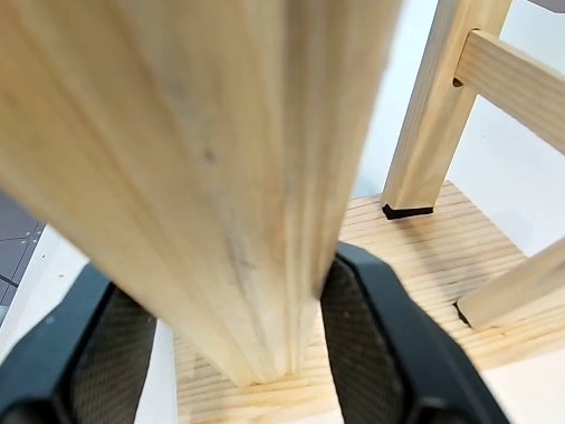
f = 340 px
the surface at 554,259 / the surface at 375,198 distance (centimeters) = 12.8
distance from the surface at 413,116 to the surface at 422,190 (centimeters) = 5.3
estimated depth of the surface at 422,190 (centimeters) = 24.1
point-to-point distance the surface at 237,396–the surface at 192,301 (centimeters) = 12.4
